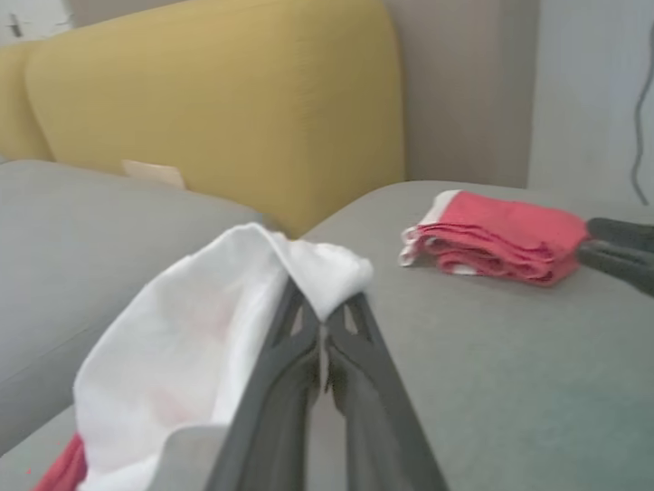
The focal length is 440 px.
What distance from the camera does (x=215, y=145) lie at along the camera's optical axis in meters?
0.84

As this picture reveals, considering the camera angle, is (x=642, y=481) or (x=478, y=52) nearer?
(x=642, y=481)

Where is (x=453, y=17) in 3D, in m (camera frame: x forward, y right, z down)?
(0.777, 0.225, -0.405)

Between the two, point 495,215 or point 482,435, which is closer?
point 482,435

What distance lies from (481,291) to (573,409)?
136mm

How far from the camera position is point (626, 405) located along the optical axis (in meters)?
0.29

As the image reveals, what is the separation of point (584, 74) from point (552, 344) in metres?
0.81

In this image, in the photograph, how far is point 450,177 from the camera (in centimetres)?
93.1

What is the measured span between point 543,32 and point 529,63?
0.08 meters

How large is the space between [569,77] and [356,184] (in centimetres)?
53.9

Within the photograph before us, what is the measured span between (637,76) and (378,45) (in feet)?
1.75

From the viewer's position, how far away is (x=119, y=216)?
2.525 feet

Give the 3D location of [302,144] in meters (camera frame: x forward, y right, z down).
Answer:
(0.725, -0.040, -0.166)

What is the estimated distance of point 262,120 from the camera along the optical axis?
0.73 metres

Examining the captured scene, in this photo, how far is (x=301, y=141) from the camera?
72.2cm

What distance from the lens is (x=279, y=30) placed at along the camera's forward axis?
66.5 cm

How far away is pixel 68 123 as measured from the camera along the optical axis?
4.024 ft

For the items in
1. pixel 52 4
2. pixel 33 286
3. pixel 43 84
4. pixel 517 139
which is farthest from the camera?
pixel 52 4

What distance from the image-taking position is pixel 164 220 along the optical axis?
29.13 inches

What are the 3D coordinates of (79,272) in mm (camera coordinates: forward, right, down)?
(608, -345, 37)

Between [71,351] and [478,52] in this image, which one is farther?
[478,52]

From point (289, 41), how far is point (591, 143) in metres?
0.72

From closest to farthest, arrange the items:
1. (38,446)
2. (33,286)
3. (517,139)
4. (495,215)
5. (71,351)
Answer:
(38,446) → (495,215) → (71,351) → (33,286) → (517,139)
